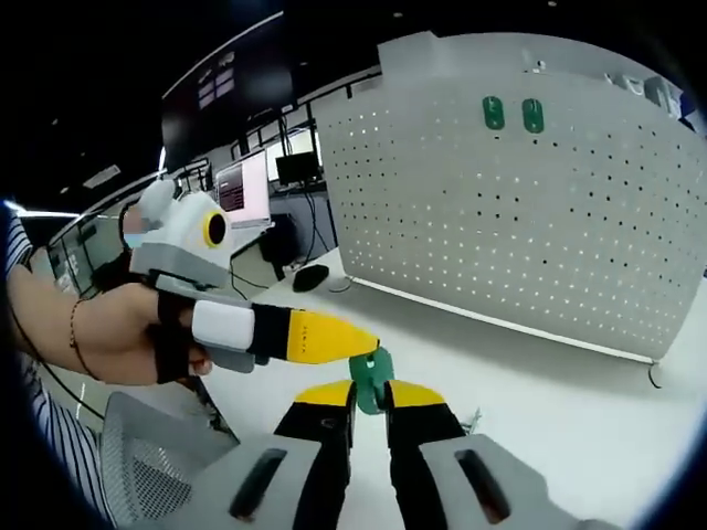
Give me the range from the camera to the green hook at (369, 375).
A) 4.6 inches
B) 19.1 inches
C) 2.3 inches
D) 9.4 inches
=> A
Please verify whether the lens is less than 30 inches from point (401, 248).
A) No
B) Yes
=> B
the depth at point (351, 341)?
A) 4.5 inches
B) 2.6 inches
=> A
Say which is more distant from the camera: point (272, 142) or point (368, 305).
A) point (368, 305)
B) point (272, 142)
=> B
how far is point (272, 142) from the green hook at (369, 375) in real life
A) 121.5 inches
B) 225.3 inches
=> B
